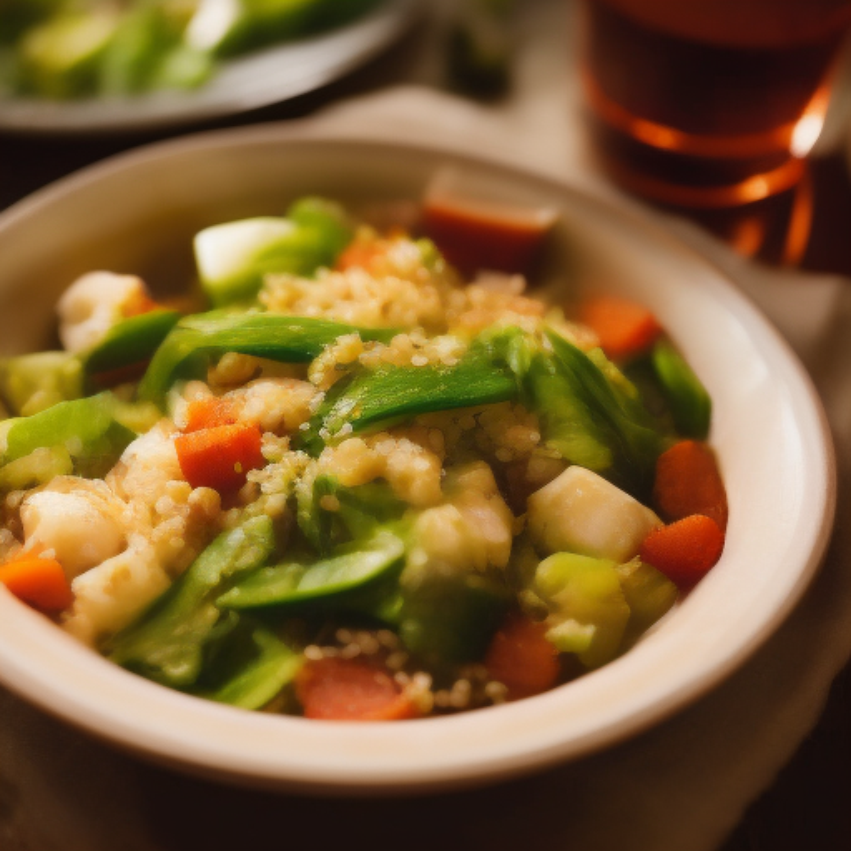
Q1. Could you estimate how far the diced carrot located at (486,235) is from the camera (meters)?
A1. 0.334 meters

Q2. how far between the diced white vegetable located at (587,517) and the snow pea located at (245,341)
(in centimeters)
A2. 7.3 centimeters

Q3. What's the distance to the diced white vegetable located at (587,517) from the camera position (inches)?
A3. 10.5 inches

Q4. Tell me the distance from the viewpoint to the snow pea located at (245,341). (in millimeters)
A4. 281 millimeters

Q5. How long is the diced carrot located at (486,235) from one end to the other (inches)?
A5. 1.1 inches

